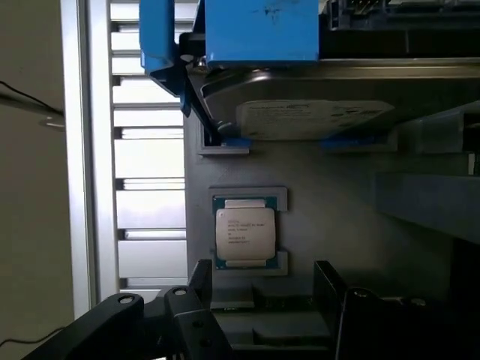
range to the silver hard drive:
0.09 m
